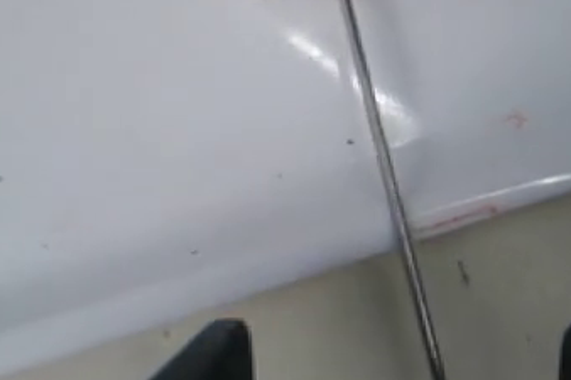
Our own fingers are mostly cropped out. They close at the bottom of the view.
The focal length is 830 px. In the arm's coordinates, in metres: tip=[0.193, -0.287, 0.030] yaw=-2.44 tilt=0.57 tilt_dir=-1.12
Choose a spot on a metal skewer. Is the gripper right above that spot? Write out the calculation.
Metal skewer: at (407, 249)
Where the gripper would land: (380, 365)
Offset right in the image: about 0.005 m
Offset up in the image: about 0.022 m
Image right, in the arm's axes = (cos(yaw), sin(yaw)) = (cos(-2.44), sin(-2.44)) = (-0.764, -0.645)
Image up, in the arm's axes = (-sin(yaw), cos(yaw)) = (0.645, -0.764)
Move = offset right * image right + offset up * image up = 0.005 * (-0.764, -0.645) + 0.022 * (0.645, -0.764) = (0.010, -0.020) m
Target = tip + move = (0.193, -0.287) + (0.010, -0.020) = (0.203, -0.307) m
Distance to move = sqrt(0.010^2 + (-0.020)^2) = 0.022 m
Lined up (within 0.02 m)? 0.022 >= 0.02, so no
